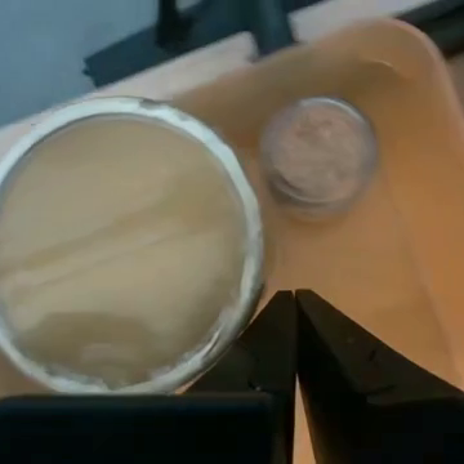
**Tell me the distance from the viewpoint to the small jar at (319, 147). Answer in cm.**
13.3

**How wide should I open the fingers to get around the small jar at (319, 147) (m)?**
0.036

